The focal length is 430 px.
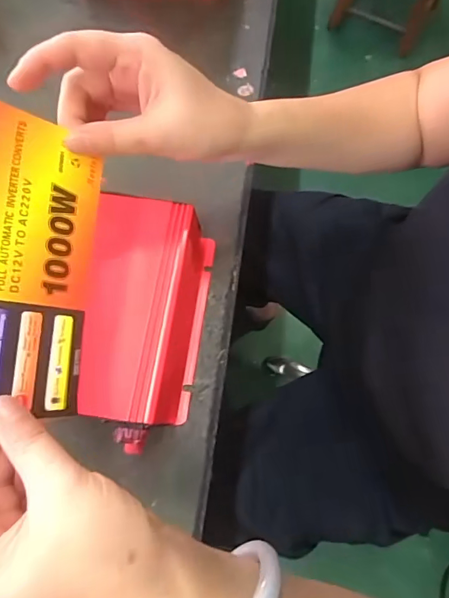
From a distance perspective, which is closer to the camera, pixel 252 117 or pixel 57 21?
pixel 252 117

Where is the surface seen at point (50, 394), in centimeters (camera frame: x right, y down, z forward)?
(-9.4, 5.1, 24.0)

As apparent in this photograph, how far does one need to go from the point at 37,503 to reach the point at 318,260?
0.445 metres

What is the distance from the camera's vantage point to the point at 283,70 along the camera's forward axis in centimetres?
168.2

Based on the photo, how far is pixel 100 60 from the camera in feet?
0.816

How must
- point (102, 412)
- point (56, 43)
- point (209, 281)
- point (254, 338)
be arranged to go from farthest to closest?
point (254, 338) → point (209, 281) → point (102, 412) → point (56, 43)

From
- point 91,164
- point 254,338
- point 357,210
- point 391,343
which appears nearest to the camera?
point 91,164

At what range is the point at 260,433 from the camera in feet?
1.737

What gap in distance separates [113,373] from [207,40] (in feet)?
1.192

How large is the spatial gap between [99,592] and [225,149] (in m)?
0.252

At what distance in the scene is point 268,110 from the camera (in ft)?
0.987

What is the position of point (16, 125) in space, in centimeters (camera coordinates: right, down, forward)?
(-11.5, -9.7, 23.8)

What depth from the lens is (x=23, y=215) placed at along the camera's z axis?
237mm

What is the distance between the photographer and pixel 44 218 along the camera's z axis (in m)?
0.244

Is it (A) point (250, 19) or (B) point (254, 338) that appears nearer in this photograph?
(A) point (250, 19)

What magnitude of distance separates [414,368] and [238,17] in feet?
1.352

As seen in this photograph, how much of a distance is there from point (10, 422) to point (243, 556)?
15.9 centimetres

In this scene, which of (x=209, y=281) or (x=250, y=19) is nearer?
(x=209, y=281)

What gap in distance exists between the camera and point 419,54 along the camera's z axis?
1288 millimetres

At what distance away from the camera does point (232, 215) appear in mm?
402

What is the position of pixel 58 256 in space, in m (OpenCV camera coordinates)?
(-0.094, -0.025, 0.248)

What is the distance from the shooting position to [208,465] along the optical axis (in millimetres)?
352

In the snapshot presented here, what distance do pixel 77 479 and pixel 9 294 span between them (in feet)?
0.327
